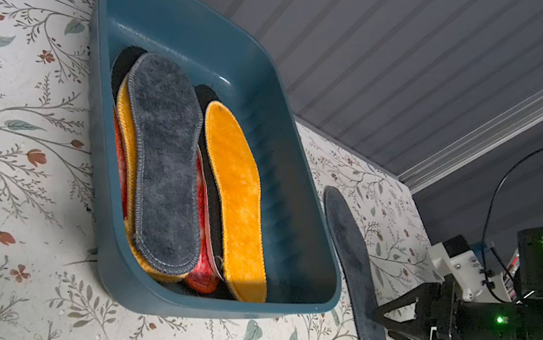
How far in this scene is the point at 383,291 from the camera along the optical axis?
22.96 inches

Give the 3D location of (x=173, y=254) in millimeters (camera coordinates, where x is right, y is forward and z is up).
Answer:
(-77, 278, -62)

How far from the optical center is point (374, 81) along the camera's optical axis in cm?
69.1

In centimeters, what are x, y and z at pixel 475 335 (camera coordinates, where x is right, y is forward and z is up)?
(20.8, 41.0, -16.5)

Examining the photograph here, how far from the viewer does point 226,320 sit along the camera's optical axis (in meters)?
0.335

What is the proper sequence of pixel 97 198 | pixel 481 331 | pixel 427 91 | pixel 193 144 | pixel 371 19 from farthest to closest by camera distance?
pixel 427 91, pixel 371 19, pixel 481 331, pixel 193 144, pixel 97 198

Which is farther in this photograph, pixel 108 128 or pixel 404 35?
pixel 404 35

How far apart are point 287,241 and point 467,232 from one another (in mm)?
545

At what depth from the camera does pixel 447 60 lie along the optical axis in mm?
692

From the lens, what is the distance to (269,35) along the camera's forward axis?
581 mm

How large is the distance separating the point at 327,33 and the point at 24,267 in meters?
0.506

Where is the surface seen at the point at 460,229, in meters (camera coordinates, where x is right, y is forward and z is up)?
(0.373, 0.827, -0.121)

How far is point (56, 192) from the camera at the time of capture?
278 millimetres

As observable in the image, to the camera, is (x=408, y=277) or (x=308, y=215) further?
(x=408, y=277)

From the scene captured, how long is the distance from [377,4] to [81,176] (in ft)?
1.523

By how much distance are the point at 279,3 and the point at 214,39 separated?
109 mm

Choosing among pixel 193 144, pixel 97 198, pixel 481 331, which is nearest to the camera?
pixel 97 198

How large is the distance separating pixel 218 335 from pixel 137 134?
0.182m

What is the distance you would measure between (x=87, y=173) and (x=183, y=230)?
0.327 feet

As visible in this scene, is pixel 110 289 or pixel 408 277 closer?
pixel 110 289

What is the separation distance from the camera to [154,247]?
0.881ft

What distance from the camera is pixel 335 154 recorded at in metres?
0.706

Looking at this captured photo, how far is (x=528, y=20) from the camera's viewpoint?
2.210ft
